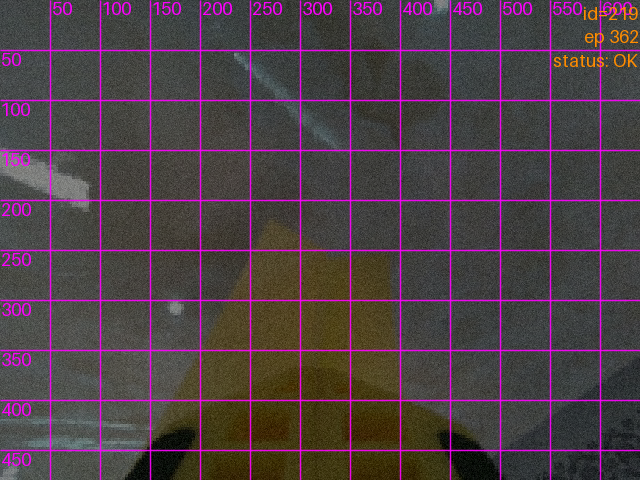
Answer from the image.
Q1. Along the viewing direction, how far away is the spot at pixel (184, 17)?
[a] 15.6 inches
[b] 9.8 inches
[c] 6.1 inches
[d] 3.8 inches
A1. d

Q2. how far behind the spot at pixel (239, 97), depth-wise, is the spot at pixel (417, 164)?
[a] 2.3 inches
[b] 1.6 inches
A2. b

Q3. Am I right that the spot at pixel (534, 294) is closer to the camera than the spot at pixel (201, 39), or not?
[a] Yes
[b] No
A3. b

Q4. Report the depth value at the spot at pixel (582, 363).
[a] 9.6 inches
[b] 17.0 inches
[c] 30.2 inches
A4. b

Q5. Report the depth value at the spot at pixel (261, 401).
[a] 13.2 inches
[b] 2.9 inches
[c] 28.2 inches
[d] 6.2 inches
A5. b

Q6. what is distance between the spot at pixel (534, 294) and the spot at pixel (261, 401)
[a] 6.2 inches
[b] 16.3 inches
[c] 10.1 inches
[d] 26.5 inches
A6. c

